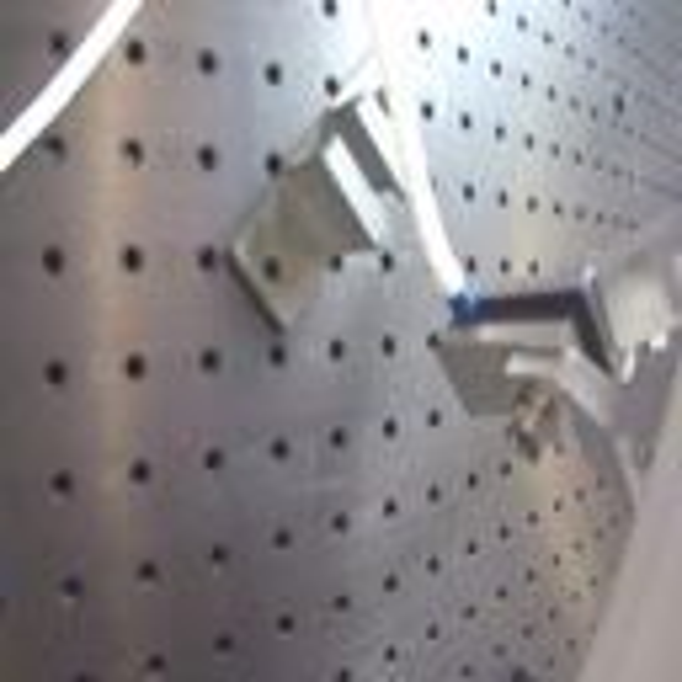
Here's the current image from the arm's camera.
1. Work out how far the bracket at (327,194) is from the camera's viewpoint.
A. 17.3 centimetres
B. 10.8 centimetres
A.
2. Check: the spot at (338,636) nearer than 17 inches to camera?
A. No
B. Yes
B.
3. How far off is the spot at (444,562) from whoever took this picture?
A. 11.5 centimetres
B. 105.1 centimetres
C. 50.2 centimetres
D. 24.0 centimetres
D.
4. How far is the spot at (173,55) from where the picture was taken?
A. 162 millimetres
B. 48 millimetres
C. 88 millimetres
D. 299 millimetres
A.
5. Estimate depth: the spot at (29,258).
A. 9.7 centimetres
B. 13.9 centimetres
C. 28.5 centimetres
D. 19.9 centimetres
B.
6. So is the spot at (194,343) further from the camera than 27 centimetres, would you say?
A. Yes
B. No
B.
